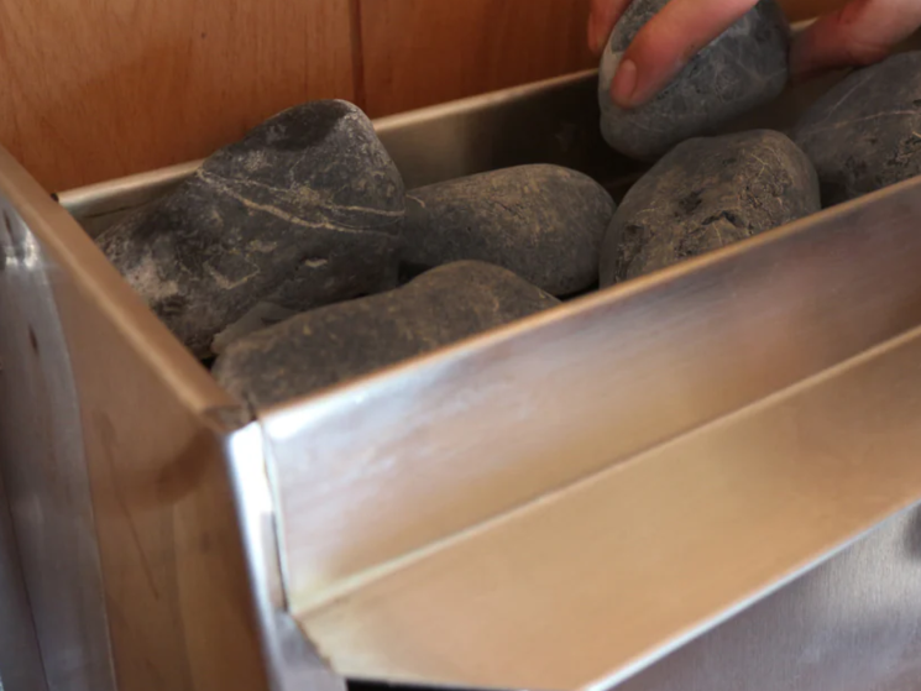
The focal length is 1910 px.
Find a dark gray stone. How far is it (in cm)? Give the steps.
Pixel: (376, 331)
Opposite edges: (218, 381), (542, 289)
Span in pixels = √((542 - 218)² + (381 - 289)²) = 337 px
True span ≈ 8.7 cm
Depth = focal length × true span / span in pixels = 1910 × 8.7 / 337 = 49.3 cm
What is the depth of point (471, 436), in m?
0.468
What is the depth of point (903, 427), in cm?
51.9
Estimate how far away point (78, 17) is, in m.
0.625
